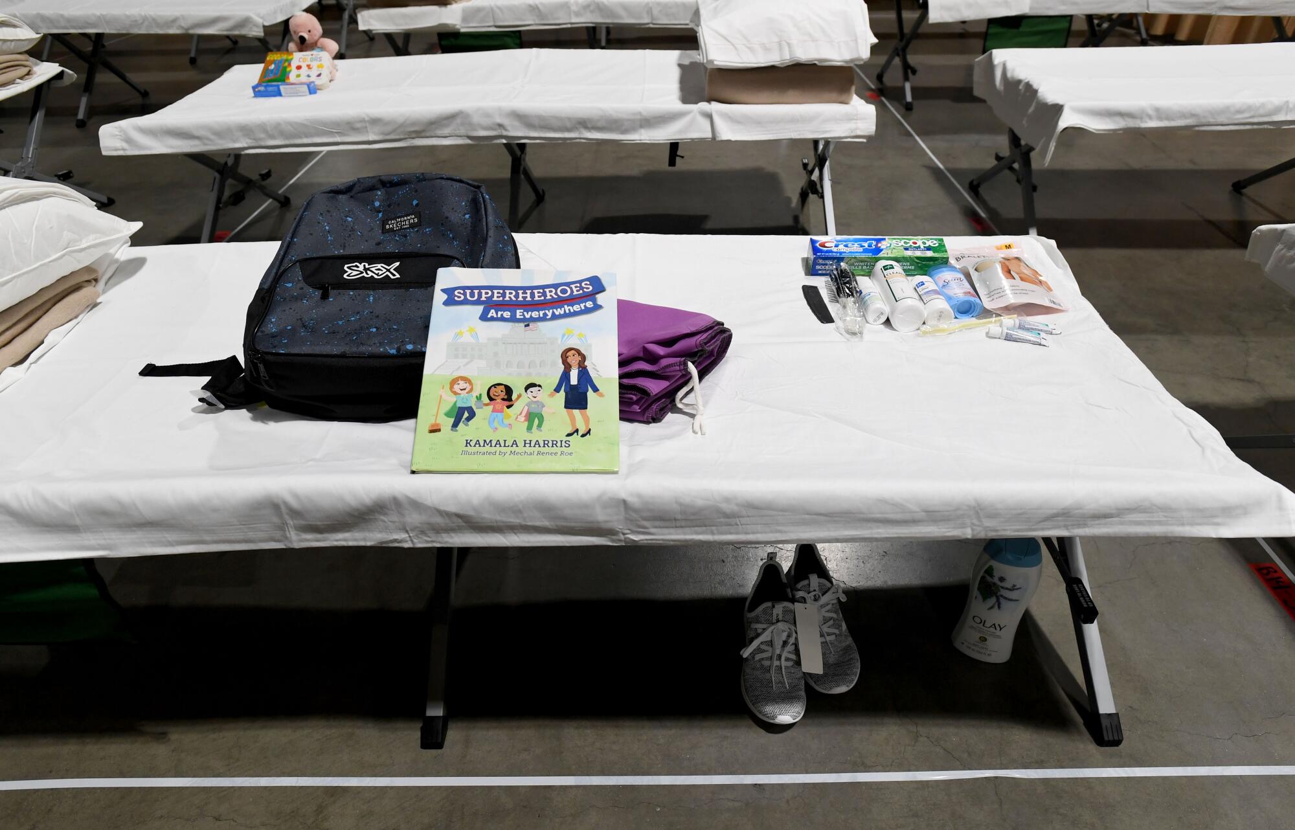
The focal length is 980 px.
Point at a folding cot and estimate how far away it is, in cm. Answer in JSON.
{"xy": [482, 114], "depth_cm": 217.1}
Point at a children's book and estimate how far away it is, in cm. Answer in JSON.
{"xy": [519, 371], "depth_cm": 123.8}
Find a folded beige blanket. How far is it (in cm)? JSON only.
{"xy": [781, 84], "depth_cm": 212.7}
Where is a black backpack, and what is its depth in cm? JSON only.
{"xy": [355, 298], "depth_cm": 129.7}
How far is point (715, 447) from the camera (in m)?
1.240
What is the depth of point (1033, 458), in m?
1.214
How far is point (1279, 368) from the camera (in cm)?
213.6
